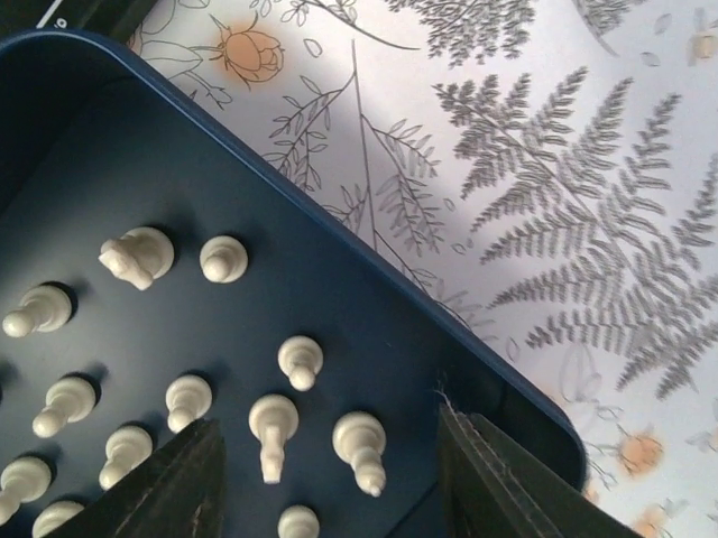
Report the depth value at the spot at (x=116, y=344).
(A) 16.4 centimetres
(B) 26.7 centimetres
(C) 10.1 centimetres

A

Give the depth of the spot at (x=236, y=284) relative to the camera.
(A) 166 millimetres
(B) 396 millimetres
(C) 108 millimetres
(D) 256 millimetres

A

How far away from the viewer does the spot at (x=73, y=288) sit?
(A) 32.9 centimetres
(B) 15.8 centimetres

B

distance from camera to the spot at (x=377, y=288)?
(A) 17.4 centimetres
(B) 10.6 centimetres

A

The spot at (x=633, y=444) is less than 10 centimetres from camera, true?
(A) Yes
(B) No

B

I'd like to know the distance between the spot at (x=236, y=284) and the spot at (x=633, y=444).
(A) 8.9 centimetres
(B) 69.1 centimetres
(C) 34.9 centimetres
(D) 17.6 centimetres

D

